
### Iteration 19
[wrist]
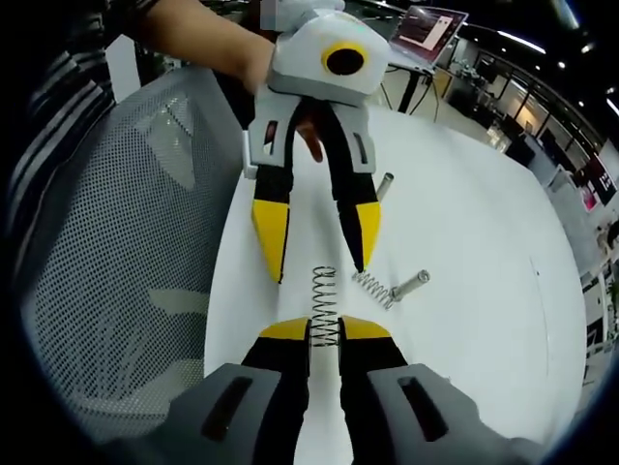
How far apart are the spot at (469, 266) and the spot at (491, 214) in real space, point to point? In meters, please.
Around 0.174 metres.
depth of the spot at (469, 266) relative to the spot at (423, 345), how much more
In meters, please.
Around 0.059 metres.
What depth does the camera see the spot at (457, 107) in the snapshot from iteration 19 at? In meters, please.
Around 3.098 metres.
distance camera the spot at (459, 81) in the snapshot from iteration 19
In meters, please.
Around 2.647 metres.

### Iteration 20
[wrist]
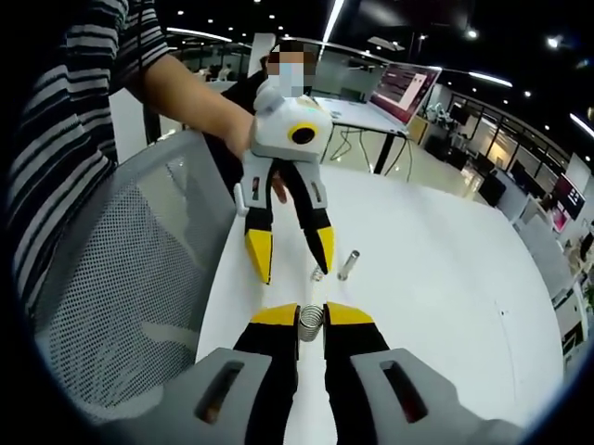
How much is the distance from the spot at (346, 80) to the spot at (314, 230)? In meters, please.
Around 5.386 metres.
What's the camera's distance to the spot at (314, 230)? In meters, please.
Around 0.195 metres.
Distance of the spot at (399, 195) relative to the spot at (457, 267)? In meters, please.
Around 0.258 metres.
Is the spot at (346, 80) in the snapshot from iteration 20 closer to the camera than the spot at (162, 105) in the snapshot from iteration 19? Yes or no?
No.
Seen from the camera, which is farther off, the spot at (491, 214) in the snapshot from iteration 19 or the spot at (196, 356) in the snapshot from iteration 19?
The spot at (491, 214) in the snapshot from iteration 19.

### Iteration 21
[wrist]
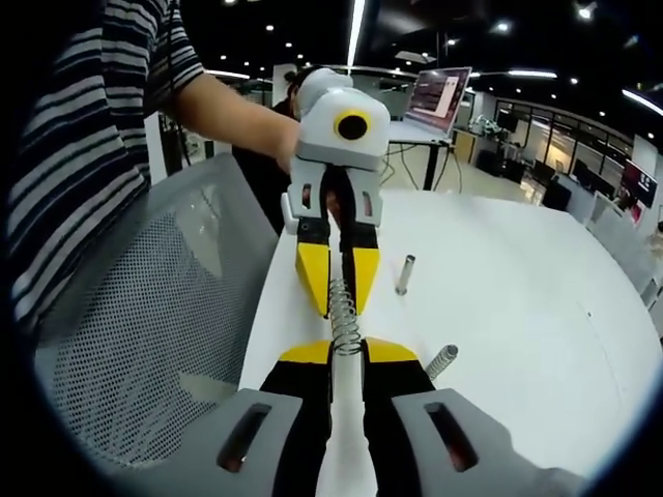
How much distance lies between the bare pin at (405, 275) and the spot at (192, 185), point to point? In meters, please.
Around 0.290 metres.
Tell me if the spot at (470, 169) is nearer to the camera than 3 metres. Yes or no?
No.
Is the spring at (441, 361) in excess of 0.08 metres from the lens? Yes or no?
Yes.
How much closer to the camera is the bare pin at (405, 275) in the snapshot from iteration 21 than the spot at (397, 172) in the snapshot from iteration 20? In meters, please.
2.378 metres.
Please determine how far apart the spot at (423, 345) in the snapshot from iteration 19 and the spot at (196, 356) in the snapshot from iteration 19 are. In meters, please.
Around 0.245 metres.
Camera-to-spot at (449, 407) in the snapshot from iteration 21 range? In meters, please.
Around 0.045 metres.
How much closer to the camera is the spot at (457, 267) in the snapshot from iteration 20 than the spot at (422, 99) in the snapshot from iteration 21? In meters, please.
0.303 metres.
